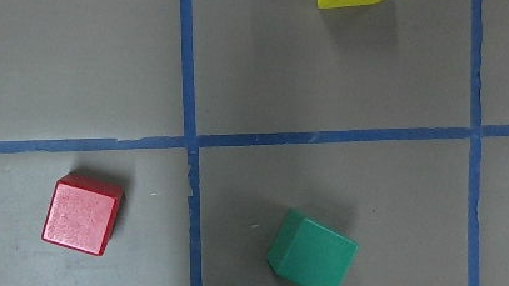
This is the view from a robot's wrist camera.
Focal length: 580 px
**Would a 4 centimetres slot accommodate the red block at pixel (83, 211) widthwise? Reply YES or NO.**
NO

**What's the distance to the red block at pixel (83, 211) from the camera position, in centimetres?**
44.0 centimetres

